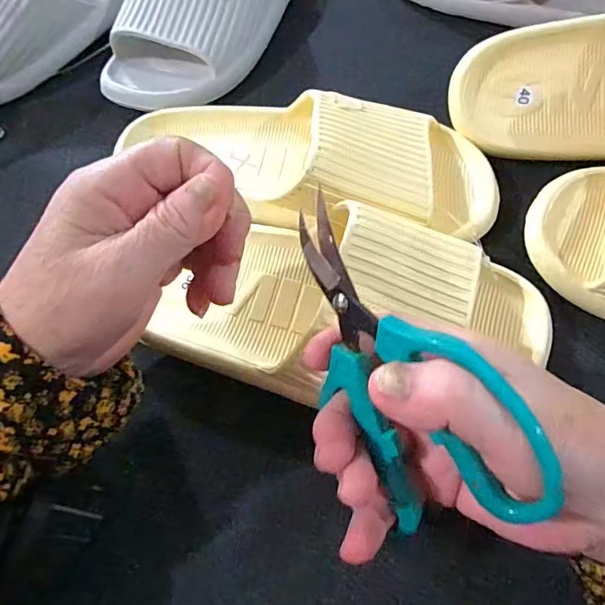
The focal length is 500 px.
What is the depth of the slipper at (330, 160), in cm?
31.3
